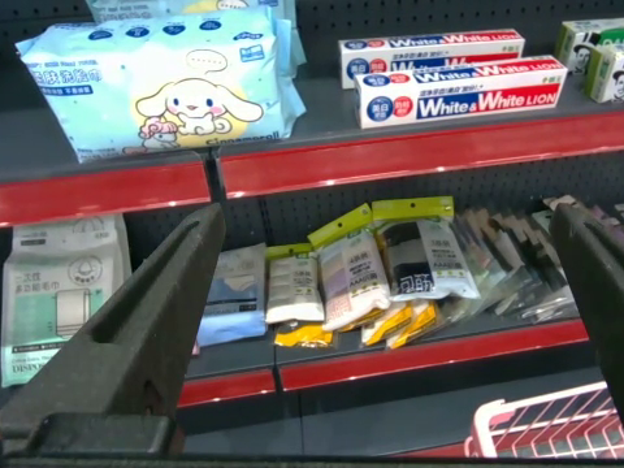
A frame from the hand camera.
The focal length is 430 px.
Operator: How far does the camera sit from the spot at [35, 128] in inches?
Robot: 18.9 inches
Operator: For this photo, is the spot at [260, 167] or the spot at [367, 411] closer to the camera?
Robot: the spot at [260, 167]
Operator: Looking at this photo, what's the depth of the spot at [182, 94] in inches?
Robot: 14.6 inches
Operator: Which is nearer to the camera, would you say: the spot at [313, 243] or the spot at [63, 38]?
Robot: the spot at [63, 38]
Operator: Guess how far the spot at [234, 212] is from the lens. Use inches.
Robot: 31.8 inches
